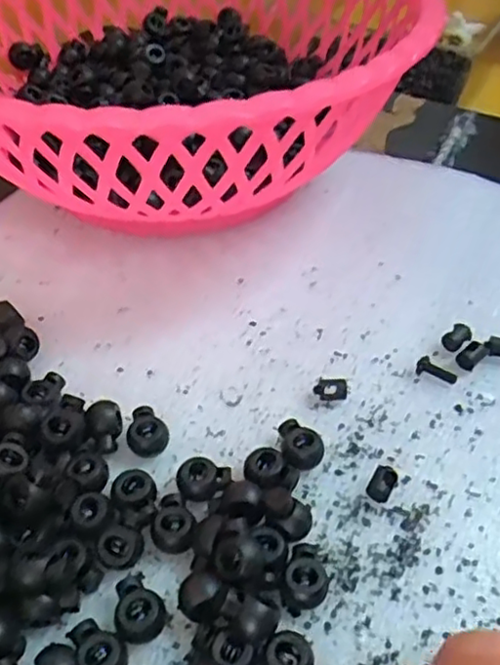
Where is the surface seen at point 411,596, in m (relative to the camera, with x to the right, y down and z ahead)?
(0.060, 0.098, 0.248)

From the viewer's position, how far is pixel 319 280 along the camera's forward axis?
363mm

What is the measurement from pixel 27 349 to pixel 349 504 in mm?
164

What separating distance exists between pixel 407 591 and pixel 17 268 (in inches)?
10.18

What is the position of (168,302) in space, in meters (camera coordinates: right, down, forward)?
(-0.043, -0.016, 0.354)

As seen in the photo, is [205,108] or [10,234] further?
[10,234]

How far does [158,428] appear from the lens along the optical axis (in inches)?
11.25

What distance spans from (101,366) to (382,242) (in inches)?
6.71

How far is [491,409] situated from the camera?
306 mm

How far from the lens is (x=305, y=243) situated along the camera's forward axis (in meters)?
0.382

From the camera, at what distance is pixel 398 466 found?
28.6 centimetres

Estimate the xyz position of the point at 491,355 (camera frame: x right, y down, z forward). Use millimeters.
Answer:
(116, 11, 322)

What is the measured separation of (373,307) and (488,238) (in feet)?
0.279

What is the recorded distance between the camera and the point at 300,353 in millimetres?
328

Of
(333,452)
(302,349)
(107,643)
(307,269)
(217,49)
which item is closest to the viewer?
(107,643)

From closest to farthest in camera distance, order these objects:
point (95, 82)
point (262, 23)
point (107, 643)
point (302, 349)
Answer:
point (107, 643)
point (302, 349)
point (95, 82)
point (262, 23)

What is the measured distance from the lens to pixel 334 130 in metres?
0.320

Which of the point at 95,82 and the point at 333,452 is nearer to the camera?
the point at 333,452

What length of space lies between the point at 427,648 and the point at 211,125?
0.217m

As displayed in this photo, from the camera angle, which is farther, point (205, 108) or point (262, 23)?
point (262, 23)

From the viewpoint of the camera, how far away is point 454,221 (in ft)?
1.256

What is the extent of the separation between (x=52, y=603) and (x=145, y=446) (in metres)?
0.072

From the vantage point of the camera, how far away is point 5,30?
1.490 ft
